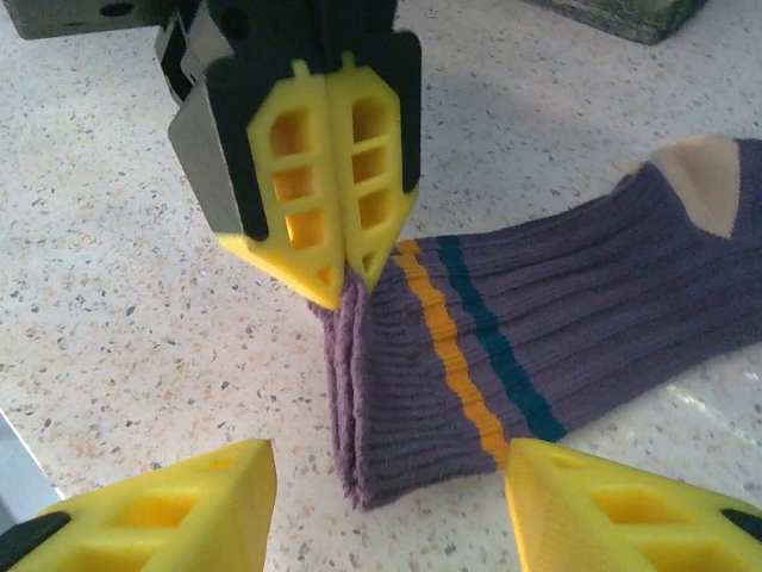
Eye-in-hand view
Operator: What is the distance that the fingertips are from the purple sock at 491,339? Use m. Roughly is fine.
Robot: 0.10 m
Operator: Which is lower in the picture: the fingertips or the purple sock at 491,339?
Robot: the fingertips
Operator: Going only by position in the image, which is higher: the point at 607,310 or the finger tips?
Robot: the point at 607,310
